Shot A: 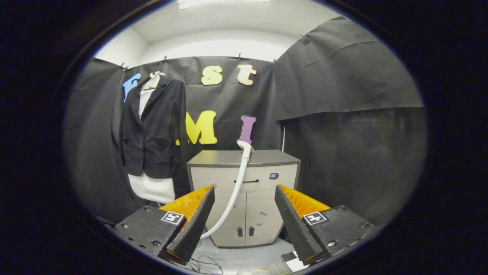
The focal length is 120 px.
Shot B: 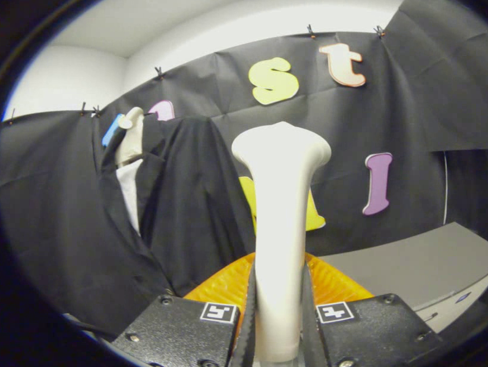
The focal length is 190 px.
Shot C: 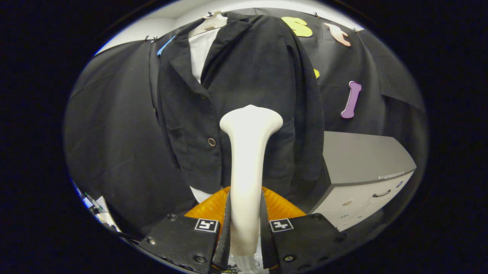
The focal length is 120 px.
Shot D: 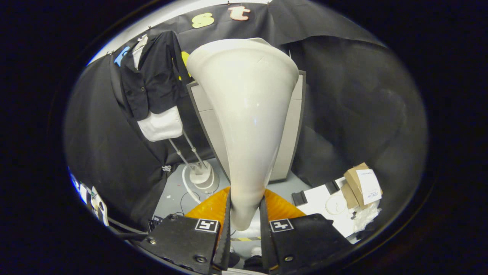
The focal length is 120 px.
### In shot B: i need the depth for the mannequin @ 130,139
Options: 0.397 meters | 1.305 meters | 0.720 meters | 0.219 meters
0.397 meters

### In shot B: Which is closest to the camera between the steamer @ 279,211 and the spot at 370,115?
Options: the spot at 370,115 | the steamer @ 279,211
the steamer @ 279,211

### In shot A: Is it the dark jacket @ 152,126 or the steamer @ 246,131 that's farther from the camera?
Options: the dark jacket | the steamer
the steamer

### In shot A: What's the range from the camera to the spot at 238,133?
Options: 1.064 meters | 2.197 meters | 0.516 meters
1.064 meters

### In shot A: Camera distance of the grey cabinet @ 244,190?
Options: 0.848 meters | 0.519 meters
0.519 meters

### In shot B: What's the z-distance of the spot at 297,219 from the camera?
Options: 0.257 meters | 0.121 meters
0.121 meters

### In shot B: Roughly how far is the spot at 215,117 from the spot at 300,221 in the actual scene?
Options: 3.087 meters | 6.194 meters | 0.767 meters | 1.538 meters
0.767 meters

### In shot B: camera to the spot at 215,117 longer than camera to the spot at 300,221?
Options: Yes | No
Yes

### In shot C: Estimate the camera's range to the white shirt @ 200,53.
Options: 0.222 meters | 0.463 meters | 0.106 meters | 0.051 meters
0.222 meters

